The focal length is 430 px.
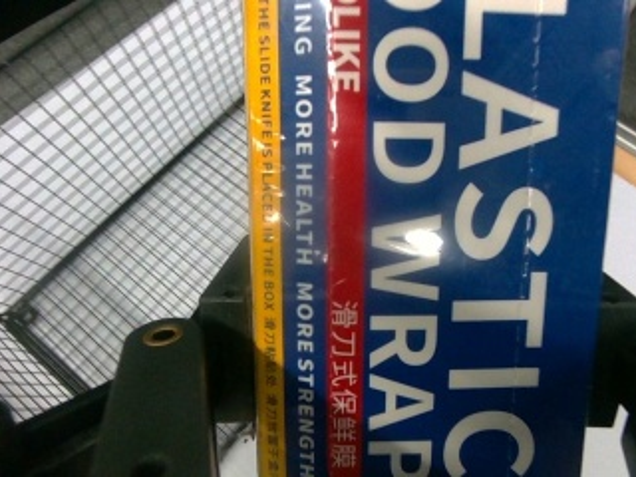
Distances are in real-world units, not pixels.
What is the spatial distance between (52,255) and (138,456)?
0.376m

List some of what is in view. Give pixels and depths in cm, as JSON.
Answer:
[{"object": "box", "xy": [472, 239], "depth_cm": 5.2}, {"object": "basket", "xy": [84, 199], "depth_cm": 35.8}]

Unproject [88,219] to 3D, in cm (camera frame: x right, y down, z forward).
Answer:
(-18.8, -1.6, 37.3)

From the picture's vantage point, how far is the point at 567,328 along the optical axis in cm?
5.5

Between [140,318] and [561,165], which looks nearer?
[561,165]

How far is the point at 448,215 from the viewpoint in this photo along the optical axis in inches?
2.03

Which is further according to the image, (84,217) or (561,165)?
(84,217)

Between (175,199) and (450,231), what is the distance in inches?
14.42

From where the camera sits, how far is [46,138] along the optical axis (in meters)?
0.301

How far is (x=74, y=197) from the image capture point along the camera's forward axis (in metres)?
0.349

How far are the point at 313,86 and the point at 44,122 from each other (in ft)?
1.002

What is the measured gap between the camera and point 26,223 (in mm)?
331

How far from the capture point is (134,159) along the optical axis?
0.370 metres

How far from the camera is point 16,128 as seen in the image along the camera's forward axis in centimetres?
28.3

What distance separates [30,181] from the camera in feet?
1.023

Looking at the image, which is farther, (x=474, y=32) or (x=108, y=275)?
(x=108, y=275)

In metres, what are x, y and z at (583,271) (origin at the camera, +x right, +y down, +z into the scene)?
(0.034, 0.004, 0.053)

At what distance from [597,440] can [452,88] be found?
1.191 ft
